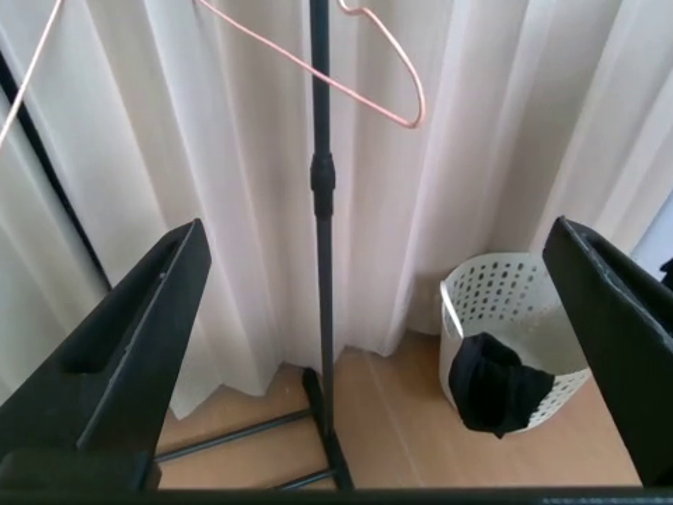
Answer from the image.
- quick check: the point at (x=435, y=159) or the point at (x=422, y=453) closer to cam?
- The point at (x=435, y=159)
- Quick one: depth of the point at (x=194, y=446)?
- 1129 millimeters
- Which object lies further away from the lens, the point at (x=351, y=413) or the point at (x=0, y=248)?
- The point at (x=351, y=413)
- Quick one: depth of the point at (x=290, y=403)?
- 1223 millimeters
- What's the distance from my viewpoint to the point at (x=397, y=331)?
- 1237 millimeters
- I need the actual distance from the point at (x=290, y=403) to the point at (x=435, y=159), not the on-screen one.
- 735 millimeters
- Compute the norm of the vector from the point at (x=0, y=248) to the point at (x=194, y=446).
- 632 millimeters
